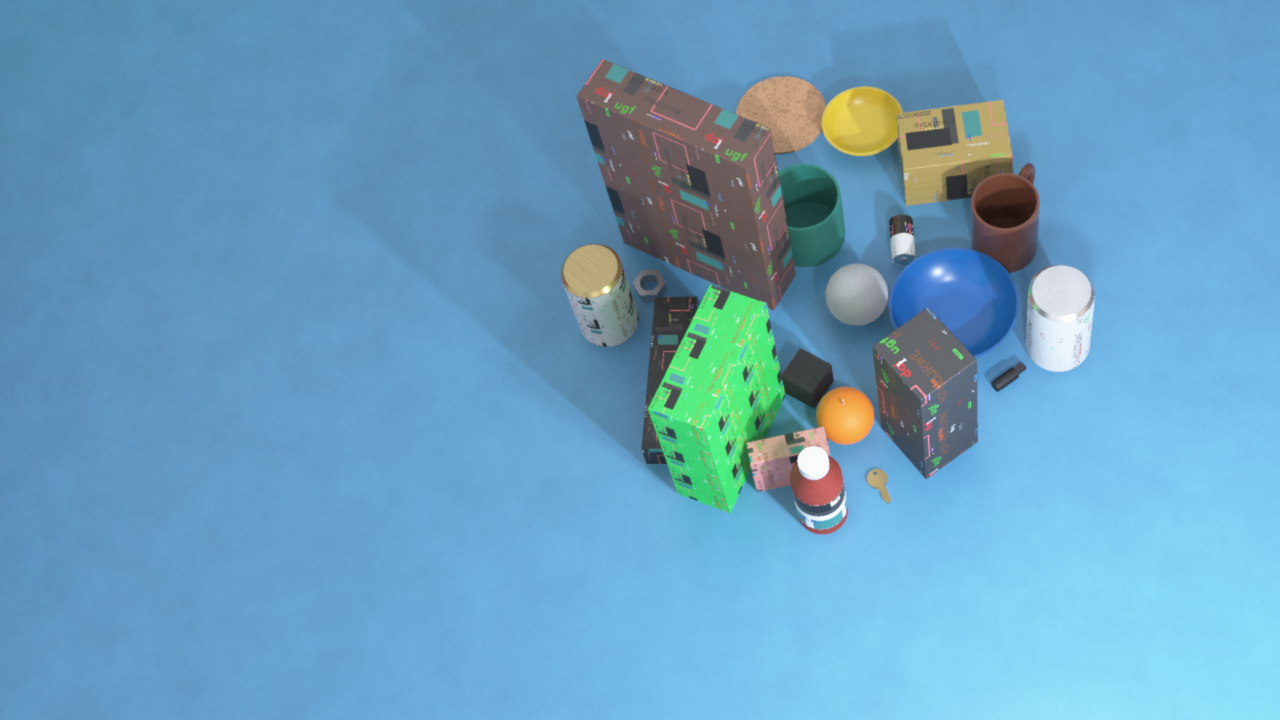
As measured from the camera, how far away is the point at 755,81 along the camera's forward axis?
2.295m

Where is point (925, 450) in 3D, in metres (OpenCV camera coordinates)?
(0.287, 0.091, 1.974)

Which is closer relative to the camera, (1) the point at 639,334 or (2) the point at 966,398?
(2) the point at 966,398

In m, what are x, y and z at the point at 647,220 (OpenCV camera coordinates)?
(0.008, -0.151, 2.132)

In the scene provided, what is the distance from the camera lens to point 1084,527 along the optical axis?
6.522 ft

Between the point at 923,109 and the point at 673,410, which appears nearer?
the point at 673,410

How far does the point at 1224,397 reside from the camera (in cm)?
202.7

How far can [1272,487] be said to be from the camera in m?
1.976

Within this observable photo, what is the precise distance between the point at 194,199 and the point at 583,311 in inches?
21.70

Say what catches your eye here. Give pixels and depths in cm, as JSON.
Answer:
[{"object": "ball", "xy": [856, 294], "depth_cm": 207.7}, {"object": "mug", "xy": [812, 213], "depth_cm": 219.8}]

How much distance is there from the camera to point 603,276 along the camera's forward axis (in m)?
2.066

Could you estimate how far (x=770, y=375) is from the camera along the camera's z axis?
6.635 feet

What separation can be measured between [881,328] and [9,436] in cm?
99.2

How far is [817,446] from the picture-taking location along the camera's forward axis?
1994 millimetres

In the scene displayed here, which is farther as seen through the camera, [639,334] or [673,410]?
[639,334]

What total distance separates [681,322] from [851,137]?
31.0 centimetres

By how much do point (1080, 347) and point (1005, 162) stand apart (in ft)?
0.747

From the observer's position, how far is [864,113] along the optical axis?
7.372ft
